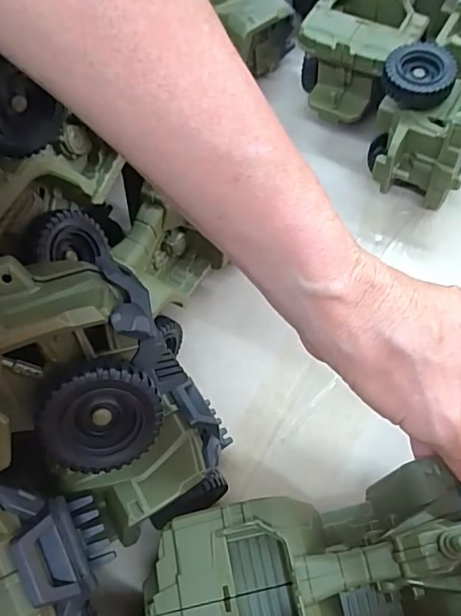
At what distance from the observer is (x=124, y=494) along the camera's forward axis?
9.20 inches

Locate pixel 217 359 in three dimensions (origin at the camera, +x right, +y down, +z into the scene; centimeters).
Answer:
(-0.8, 3.6, 34.0)

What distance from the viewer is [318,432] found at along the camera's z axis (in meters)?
0.31

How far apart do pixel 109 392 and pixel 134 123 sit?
89 millimetres

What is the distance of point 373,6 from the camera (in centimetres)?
39.3

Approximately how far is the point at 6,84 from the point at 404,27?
0.27 metres

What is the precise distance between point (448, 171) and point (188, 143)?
0.23 metres

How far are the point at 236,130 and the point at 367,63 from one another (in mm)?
248

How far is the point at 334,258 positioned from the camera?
0.570 ft

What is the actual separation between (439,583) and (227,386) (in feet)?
0.56

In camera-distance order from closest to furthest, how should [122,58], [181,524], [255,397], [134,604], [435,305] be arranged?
[122,58] → [435,305] → [181,524] → [134,604] → [255,397]

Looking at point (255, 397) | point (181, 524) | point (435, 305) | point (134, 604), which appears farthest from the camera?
point (255, 397)

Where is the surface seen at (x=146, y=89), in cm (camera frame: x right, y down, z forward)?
(-2.3, -6.1, 15.9)

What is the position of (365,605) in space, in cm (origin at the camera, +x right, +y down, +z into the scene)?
(6.8, 15.0, 23.5)

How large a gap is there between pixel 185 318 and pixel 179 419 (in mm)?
117

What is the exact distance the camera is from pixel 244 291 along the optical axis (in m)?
0.36

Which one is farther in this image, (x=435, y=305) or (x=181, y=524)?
(x=181, y=524)

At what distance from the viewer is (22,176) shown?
0.24 meters

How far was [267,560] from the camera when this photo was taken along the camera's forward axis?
0.764 feet

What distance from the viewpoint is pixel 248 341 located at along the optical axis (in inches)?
13.55

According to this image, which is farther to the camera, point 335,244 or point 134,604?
point 134,604

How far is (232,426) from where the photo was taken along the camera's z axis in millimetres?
312

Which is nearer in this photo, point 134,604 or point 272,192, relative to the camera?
point 272,192
